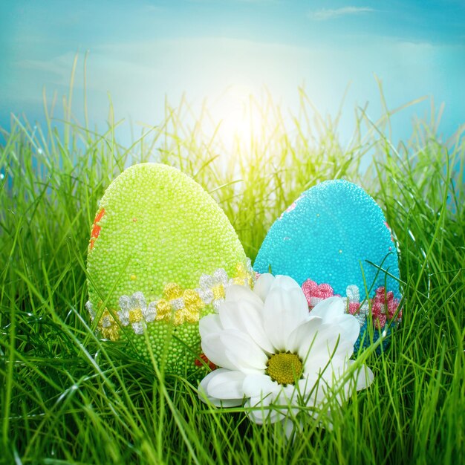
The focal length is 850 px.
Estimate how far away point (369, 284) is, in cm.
35.3
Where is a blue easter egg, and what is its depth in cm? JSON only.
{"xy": [338, 251], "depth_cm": 35.0}
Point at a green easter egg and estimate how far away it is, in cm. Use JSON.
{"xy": [160, 263], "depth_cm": 33.1}
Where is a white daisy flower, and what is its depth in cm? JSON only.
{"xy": [278, 349], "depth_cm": 32.0}
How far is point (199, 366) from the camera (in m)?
0.342
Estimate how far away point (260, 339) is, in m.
0.319
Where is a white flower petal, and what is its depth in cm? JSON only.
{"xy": [284, 313], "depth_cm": 31.5}
